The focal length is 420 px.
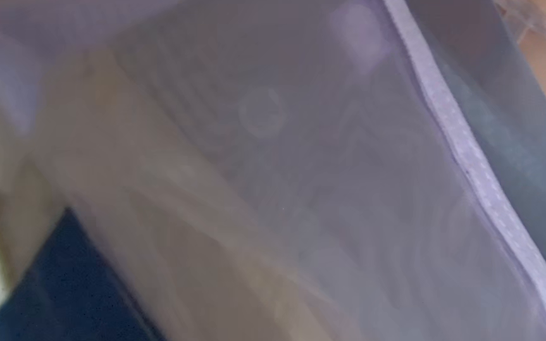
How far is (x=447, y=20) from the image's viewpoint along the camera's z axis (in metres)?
0.16

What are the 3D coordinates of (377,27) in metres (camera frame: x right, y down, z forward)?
(0.038, -0.049, 0.149)

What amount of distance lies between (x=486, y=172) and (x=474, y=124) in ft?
0.06

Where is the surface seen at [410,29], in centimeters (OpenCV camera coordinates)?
(5.1, -4.9, 15.1)

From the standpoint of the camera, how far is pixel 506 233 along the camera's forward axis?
0.544 feet

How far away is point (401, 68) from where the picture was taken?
15.2cm

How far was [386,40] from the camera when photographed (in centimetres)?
15.0

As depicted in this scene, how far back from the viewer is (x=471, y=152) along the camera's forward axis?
0.527ft

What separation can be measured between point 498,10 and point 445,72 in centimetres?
3.8

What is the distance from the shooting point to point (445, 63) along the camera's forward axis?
156mm

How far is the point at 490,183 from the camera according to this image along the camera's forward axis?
164mm

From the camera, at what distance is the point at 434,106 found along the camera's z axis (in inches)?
6.12

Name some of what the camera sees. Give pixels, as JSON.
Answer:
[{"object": "purple mesh pencil pouch", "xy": [249, 155]}]
